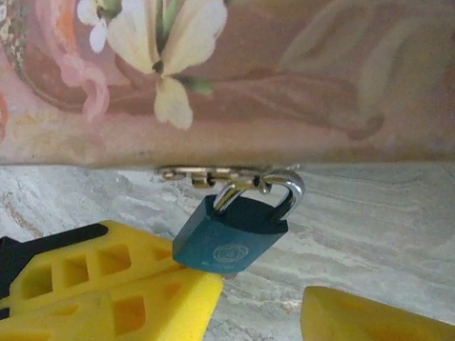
**Question:** left/right + up/down from the gripper's centerline to the padlock @ (231,234)
Give it in centimetres. Format: JSON Positive means right and down.
**Answer:** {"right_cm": 0.6, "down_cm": -1.5}

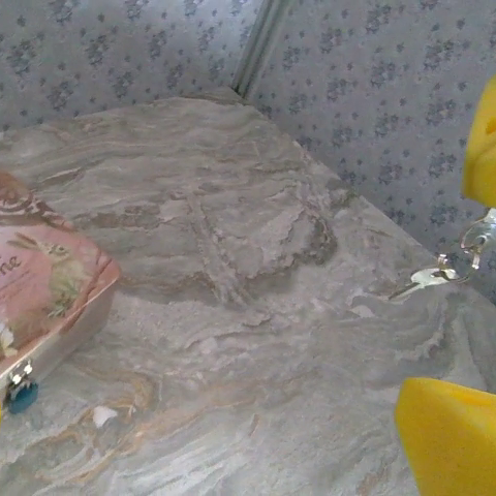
**Question:** left/right + up/down from the gripper's centerline to the white fleck @ (103,415)
Give it in centimetres. Format: JSON Count right and down as positive.
**Answer:** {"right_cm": -8.2, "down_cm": 22.5}

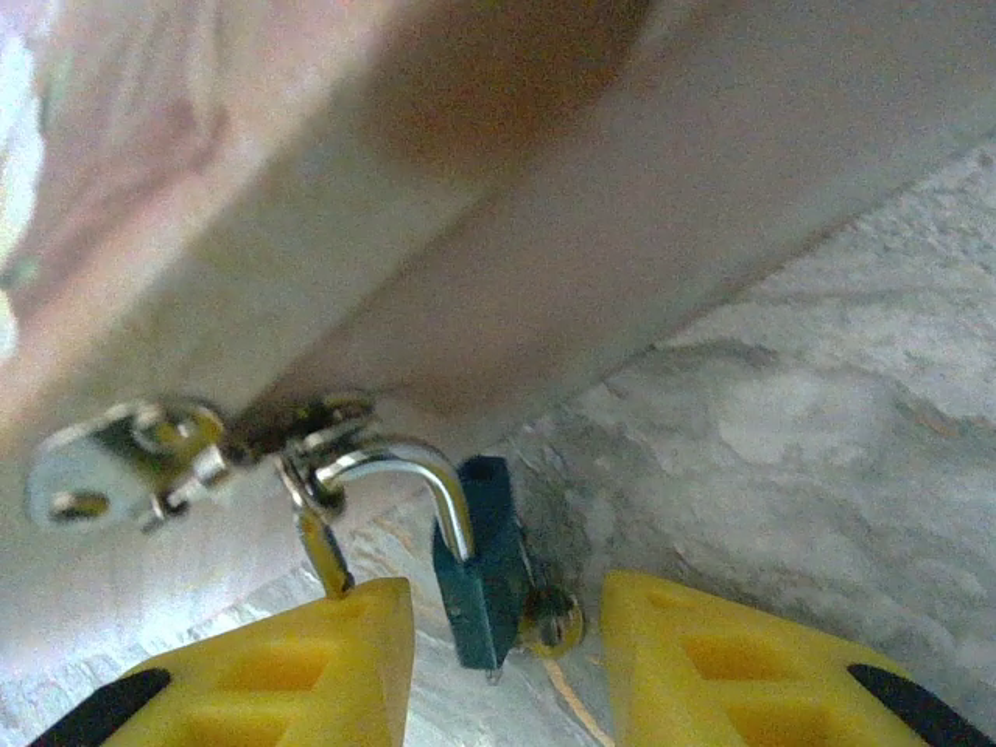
**Question:** left/right + up/down from the gripper's centerline to the padlock @ (480,568)
Give it in centimetres. Format: JSON Use signs: + is right and down.
**Answer:** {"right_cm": -0.4, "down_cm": -0.8}

